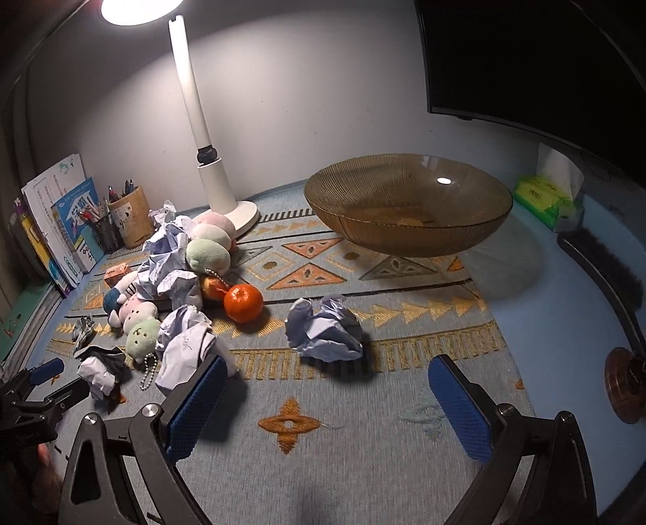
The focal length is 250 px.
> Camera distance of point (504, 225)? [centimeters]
about 31.7 cm
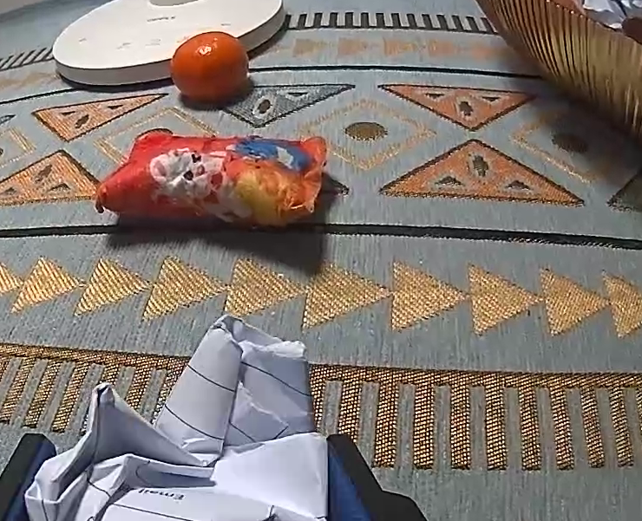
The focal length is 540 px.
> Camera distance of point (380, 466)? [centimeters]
about 13.4 cm
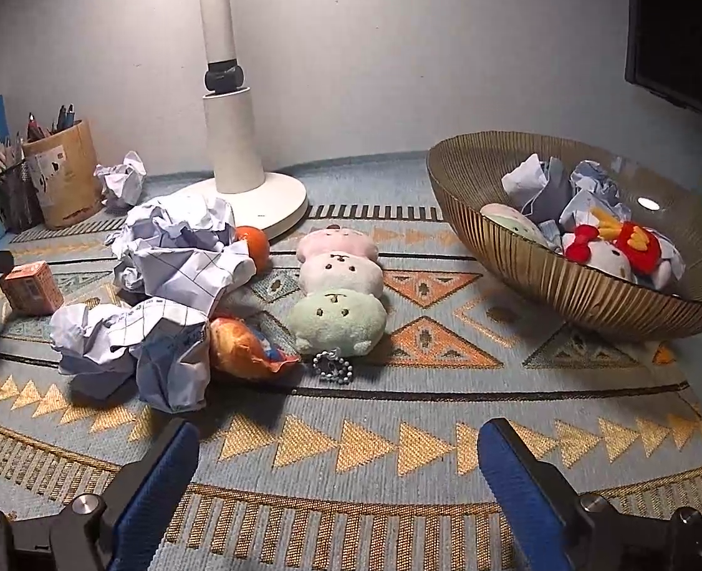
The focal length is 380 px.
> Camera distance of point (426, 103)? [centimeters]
about 37.3 cm
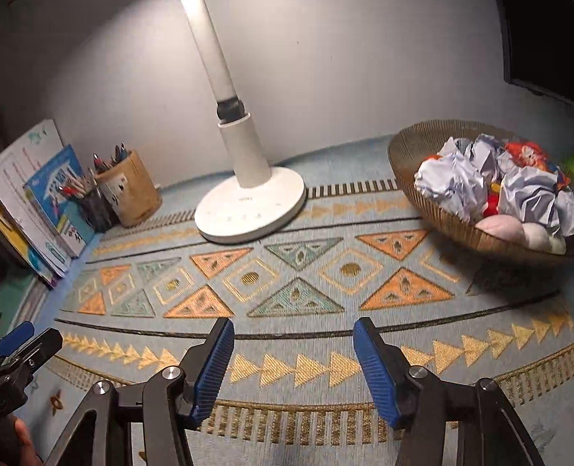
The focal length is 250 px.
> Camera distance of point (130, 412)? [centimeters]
about 5.5 cm
